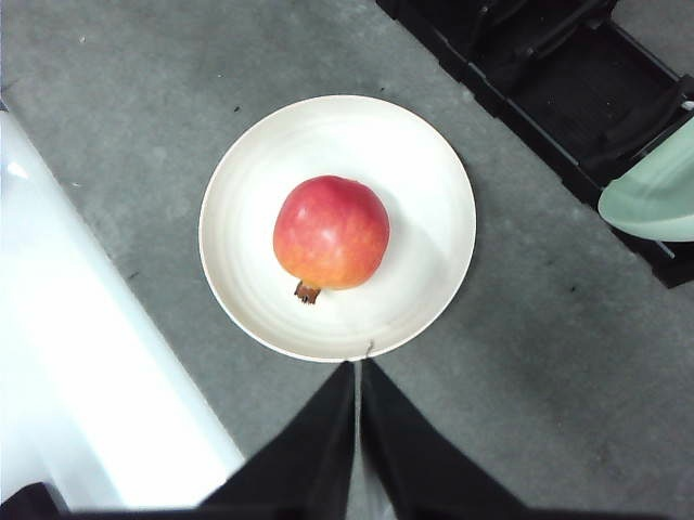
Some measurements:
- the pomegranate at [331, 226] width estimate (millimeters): 78
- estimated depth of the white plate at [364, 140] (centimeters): 38.9
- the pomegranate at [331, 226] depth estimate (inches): 11.9
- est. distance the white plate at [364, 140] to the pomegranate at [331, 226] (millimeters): 117
